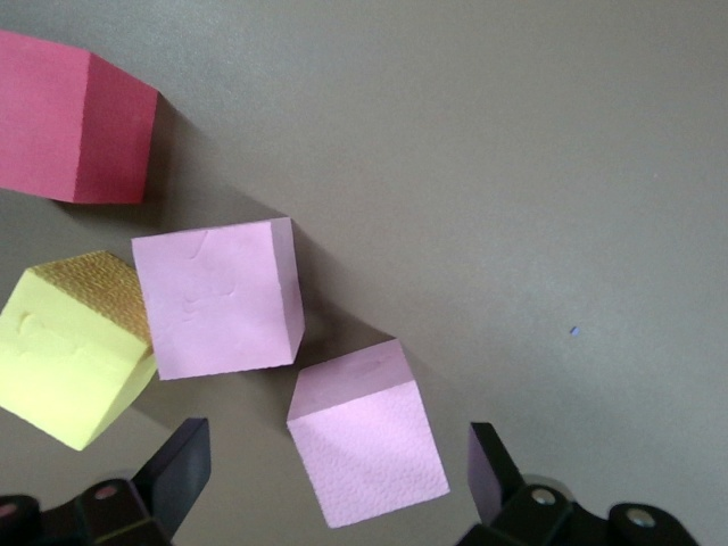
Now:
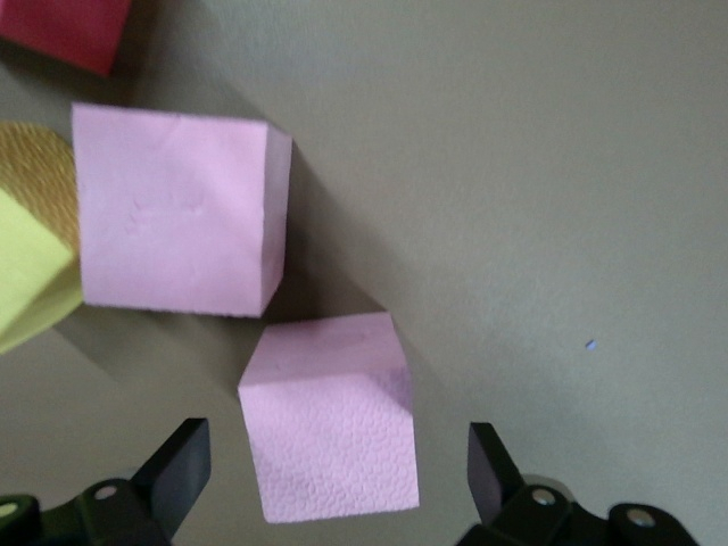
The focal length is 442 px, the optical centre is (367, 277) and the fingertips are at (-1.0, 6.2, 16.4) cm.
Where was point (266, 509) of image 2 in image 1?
[328, 516]
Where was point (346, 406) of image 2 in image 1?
[373, 420]
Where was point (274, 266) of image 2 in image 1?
[296, 323]
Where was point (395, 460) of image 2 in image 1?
[421, 456]
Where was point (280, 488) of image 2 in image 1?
[335, 497]
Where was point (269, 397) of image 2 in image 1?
[311, 425]
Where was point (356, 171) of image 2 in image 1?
[346, 231]
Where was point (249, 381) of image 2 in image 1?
[294, 416]
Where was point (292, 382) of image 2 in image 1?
[328, 410]
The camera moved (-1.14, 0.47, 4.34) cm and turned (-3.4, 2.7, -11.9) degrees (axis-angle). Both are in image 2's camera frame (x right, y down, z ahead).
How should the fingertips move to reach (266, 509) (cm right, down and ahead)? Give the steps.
Match in image 1: (328, 516)
Lens distortion: small
Without the rotation = (328, 516) rotated by (3.4, -2.7, 11.9) degrees = (264, 470)
Parallax in y = 470 - 509 = -39 px
Pixels from centre = 470 - 277 = 193 px
Depth = (focal length * move down - pixels from centre * move ahead) / parallax = (442 * 0.47 - 193 * 4.34) / (-39) = (207.74 - 837.62) / (-39) = -629.88 / (-39) = 16.2 cm
Right of the camera = (x - centre x) * depth / focal length = (266 - 367) * 16.2 / 442 = -3.7 cm
Down from the camera = (y - centre y) * depth / focal length = (509 - 277) * 16.2 / 442 = 8.5 cm
From the fingertips = (right, down, depth) - fingertips = (-3.7, 8.5, 16.2) - (-1.0, 6.2, 16.4) = (-2.7, 2.3, -0.2) cm
If I closed now, would that point be between the fingertips? no
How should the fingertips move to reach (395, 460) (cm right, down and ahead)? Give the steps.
Match in image 1: (421, 456)
Lens distortion: small
Without the rotation = (421, 456) rotated by (3.4, -2.7, 11.9) degrees = (365, 431)
Parallax in x = 365 - 395 = -30 px
Pixels from centre = 365 - 367 = -2 px
Depth = (focal length * move right - pixels from centre * move ahead) / parallax = (442 * (-1.14) - (-2) * 4.34) / (-30) = (-503.88 - (-8.68)) / (-30) = -495.2 / (-30) = 16.5 cm
Right of the camera = (x - centre x) * depth / focal length = (395 - 367) * 16.5 / 442 = 1.0 cm
Down from the camera = (y - centre y) * depth / focal length = (460 - 277) * 16.5 / 442 = 6.8 cm
From the fingertips = (right, down, depth) - fingertips = (1.0, 6.8, 16.5) - (-1.0, 6.2, 16.4) = (2.0, 0.6, 0.1) cm
If I closed now, would that point be between the fingertips? maybe
